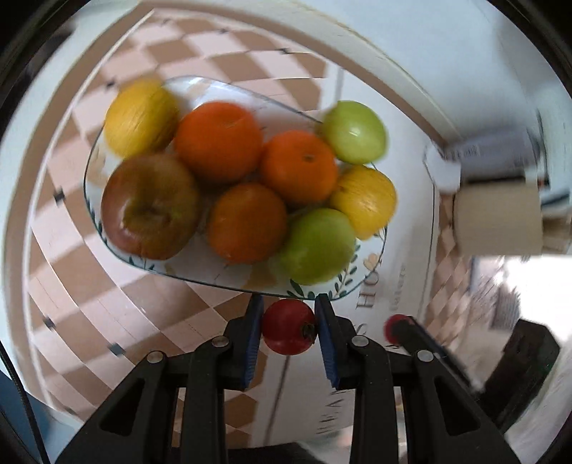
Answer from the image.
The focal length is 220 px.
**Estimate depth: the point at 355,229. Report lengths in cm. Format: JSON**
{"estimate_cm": 17.3}

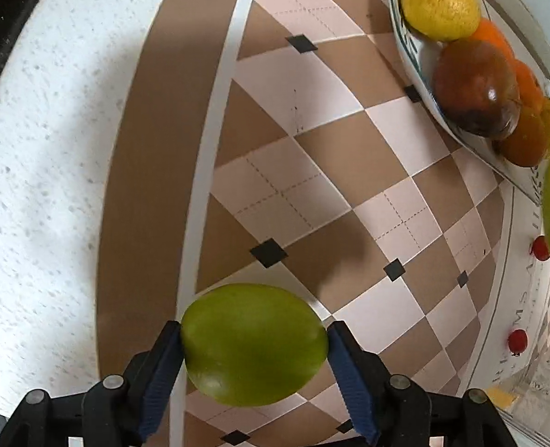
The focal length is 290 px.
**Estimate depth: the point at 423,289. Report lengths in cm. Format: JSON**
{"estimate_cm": 17.7}

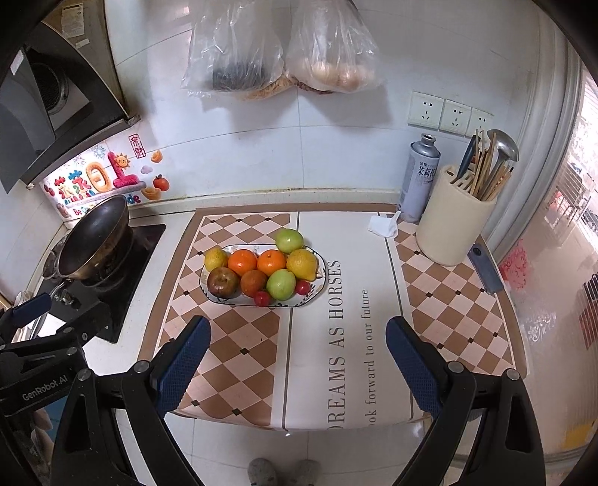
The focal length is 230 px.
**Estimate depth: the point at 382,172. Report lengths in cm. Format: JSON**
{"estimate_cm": 57.1}

